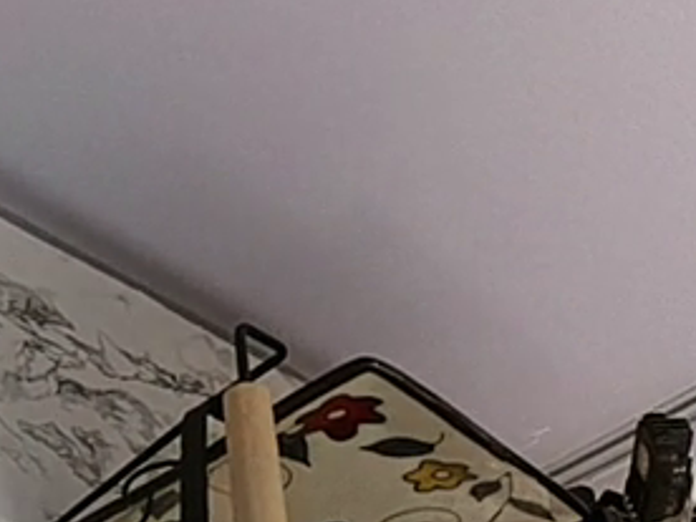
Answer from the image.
point column 674, row 99/point column 556, row 472 closer to camera - point column 674, row 99
point column 92, row 18/point column 293, row 155 closer to camera - point column 92, row 18
point column 601, row 132/point column 672, row 261 closer to camera - point column 601, row 132
point column 520, row 319 z-depth - 79.9 cm
dist point column 293, row 155 to point column 520, row 319 - 30.7 cm
